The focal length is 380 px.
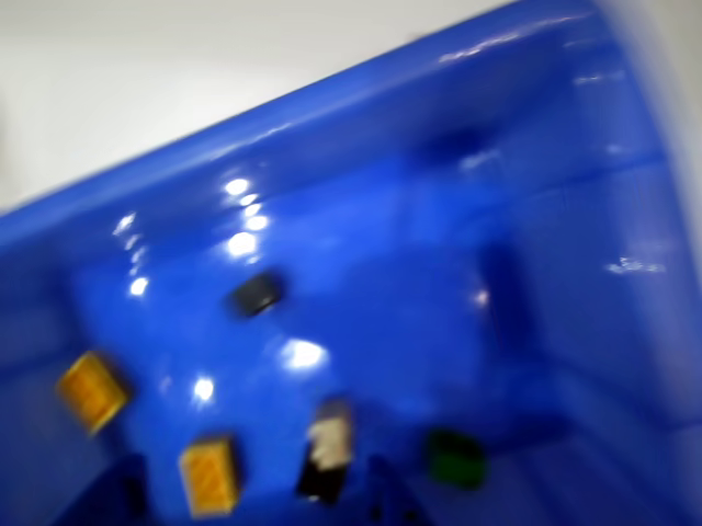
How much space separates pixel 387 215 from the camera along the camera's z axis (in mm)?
148

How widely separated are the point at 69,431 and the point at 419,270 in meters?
0.153

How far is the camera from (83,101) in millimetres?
157

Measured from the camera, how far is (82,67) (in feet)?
0.508

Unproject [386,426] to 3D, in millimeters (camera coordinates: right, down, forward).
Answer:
(16, 65, 157)

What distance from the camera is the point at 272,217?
0.497 ft

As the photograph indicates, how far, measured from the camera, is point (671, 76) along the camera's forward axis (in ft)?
0.445

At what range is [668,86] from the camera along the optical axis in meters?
0.136

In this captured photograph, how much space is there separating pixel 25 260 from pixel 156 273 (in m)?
0.044

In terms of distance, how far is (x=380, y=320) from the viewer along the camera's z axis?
153 millimetres

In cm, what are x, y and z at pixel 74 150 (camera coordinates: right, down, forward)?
(-11.5, -4.9, 16.0)

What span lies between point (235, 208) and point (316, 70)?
6.2 centimetres

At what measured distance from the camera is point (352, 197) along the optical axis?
148 mm

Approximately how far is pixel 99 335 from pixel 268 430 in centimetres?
8.4

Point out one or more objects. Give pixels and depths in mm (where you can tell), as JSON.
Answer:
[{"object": "bin", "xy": [328, 121]}, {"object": "black brick", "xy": [256, 294], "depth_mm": 148}]
